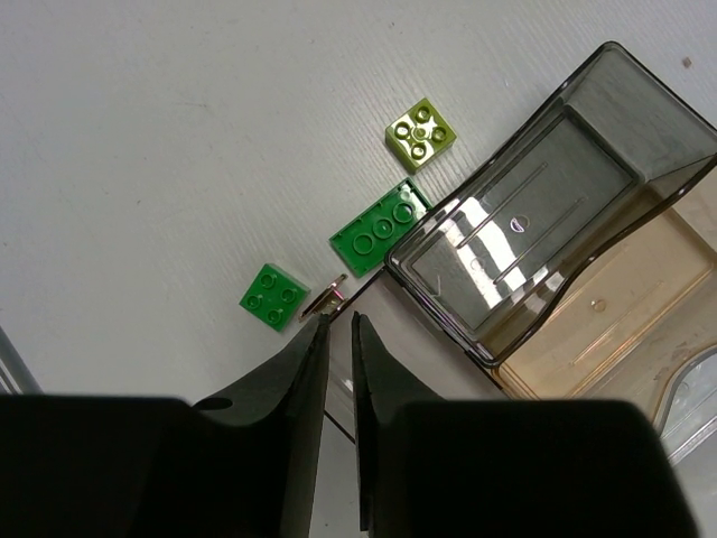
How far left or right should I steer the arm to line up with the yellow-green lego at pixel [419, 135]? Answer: Right 4.2cm.
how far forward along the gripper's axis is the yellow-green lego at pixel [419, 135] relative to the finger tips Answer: 15.3cm.
